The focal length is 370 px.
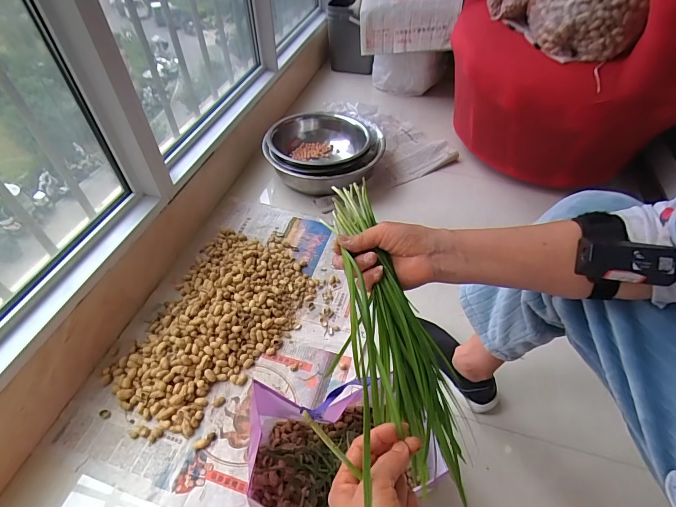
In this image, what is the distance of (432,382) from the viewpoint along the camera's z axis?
38.2 centimetres

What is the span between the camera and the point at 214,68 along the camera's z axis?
4.027ft

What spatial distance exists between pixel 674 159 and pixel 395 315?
1.383 metres

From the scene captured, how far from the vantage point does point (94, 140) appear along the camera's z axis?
76.3cm

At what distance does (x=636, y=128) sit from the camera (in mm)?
963

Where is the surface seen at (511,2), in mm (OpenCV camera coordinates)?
(515, -745, 1094)

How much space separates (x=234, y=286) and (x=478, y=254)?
64.1 centimetres

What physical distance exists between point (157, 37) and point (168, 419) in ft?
3.041

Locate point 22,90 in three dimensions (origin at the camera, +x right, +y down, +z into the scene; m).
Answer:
(-0.571, -0.296, 0.667)

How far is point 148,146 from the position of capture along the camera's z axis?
0.815 m

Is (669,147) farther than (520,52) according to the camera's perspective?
Yes

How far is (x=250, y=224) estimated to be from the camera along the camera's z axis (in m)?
1.081

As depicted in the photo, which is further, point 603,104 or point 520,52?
point 520,52

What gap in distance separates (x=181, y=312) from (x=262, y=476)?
40.0 cm

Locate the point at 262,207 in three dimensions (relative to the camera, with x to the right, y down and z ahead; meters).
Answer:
(-0.231, -0.139, 1.124)

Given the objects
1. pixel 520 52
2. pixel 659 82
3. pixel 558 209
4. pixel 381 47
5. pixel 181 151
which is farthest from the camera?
pixel 381 47

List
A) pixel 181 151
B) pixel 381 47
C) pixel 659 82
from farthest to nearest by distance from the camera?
pixel 381 47
pixel 181 151
pixel 659 82

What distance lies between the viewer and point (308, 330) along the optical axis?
84.9 centimetres

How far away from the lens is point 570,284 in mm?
356

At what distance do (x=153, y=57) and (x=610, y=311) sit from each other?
1.168m

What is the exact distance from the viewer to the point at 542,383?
2.531 feet

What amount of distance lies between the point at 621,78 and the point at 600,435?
0.797m

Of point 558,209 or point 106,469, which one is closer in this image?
point 558,209
